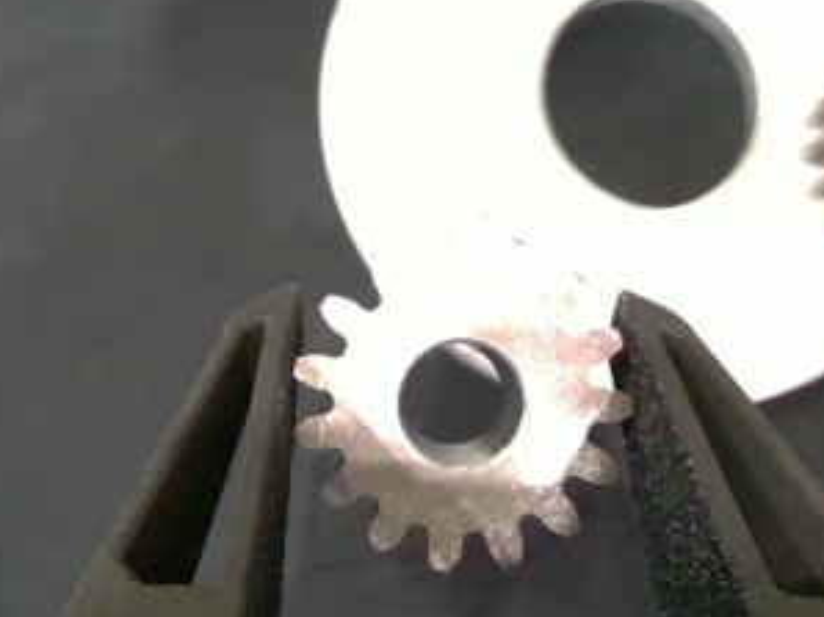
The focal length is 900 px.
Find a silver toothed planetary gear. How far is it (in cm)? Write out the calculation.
Location: (493, 333)
Opposite edges: (325, 492), (600, 327)
Apparent span = sqrt((600 - 325)^2 + (492 - 327)^2) = 321 px
Actual span ≈ 4.0 cm
Depth = focal length * actual span / apparent span = 900 * 4.0 / 321 = 11.2 cm
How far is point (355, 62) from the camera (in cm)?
20.2
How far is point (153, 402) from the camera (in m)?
0.198
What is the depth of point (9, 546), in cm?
19.4
